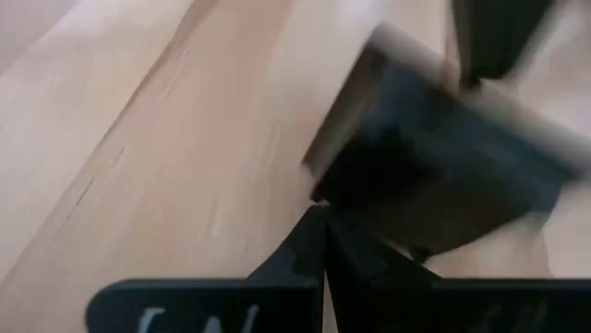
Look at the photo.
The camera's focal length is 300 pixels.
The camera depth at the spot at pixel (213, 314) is 4 cm.
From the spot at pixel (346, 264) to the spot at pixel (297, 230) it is 2 cm.
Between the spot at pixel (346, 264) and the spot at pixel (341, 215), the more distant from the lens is the spot at pixel (341, 215).
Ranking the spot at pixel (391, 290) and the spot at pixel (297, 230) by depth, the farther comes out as the spot at pixel (297, 230).
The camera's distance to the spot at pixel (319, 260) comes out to 7 cm.
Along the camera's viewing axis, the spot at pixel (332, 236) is 8 cm out.
